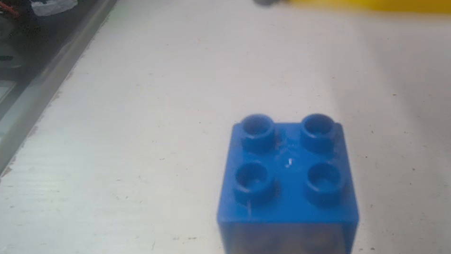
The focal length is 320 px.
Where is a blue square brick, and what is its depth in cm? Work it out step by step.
Position in the image: (289, 201)
Edges: (222, 190), (353, 190)
Size in pixels = 353 − 222 = 131 px
Actual size ≈ 3.1 cm
Distance = focal length × actual size / size in pixels = 320 × 3.1 / 131 = 7.6 cm
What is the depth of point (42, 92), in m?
0.20
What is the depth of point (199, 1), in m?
0.31
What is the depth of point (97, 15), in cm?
26.9
